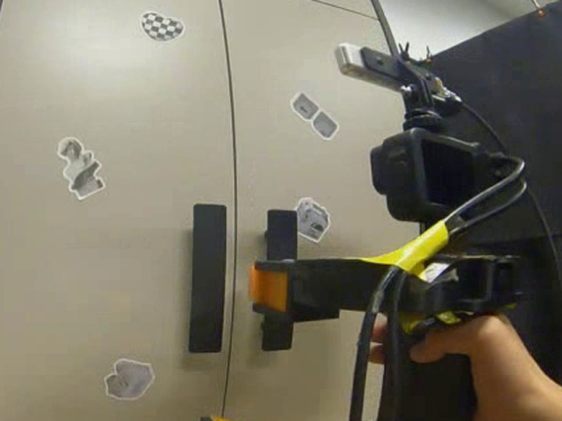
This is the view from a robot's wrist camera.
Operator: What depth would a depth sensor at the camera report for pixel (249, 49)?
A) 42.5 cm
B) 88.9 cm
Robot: A) 42.5 cm
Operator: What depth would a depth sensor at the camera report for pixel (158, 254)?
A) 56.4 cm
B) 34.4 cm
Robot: B) 34.4 cm
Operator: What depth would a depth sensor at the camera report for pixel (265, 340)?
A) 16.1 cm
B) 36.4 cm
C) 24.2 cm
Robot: B) 36.4 cm
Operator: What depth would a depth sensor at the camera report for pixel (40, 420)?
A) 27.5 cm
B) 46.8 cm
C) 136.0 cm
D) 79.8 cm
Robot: A) 27.5 cm
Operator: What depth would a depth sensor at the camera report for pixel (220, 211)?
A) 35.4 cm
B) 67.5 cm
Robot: A) 35.4 cm
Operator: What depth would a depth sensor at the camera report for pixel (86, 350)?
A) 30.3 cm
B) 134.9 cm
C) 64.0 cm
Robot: A) 30.3 cm
